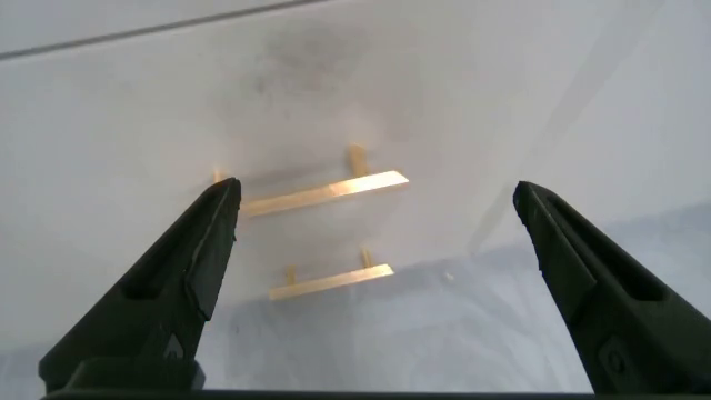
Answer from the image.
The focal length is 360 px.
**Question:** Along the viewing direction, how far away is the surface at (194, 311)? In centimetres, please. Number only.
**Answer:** 9.7

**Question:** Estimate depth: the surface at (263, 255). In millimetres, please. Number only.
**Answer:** 485

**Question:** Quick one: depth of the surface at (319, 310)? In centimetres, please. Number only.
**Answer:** 67.9

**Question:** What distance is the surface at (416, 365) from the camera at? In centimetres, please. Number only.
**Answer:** 63.5

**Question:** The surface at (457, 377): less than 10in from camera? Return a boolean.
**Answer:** False

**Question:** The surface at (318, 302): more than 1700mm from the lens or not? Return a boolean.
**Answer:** False

